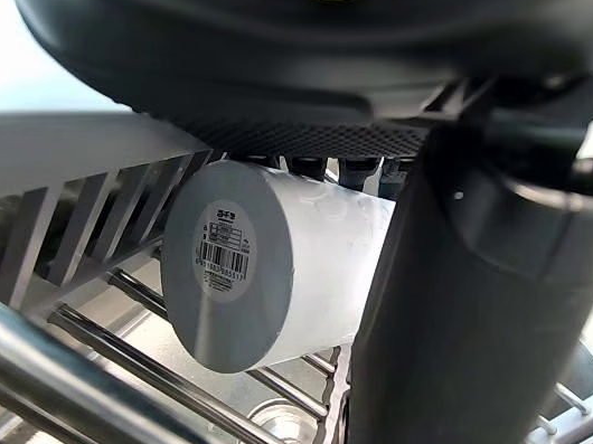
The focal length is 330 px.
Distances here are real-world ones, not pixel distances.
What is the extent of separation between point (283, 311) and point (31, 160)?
0.195 ft

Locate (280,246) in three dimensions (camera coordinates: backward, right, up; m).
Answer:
(-0.084, -0.004, -0.006)

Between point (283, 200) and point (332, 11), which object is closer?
point (332, 11)

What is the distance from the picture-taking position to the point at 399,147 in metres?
0.071

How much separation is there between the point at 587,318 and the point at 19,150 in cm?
9.7

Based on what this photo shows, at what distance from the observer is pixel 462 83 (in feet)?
0.160

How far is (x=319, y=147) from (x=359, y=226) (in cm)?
2.8

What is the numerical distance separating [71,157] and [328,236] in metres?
0.058

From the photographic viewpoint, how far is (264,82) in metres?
0.054

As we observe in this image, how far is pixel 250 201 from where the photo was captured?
0.288ft

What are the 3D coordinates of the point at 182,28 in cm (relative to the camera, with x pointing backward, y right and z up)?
(-4.8, -1.4, 2.5)

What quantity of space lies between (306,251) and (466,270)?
4.8cm

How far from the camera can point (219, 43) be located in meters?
0.049

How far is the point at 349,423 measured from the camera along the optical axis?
0.199 feet

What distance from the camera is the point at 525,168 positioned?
3.9 cm

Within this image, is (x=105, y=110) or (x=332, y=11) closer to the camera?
(x=332, y=11)

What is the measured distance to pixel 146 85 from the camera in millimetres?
58

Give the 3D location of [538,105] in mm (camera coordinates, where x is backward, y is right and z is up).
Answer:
(-46, 35, 17)

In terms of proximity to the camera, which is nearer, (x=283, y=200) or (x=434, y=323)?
(x=434, y=323)

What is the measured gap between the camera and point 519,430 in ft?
0.148
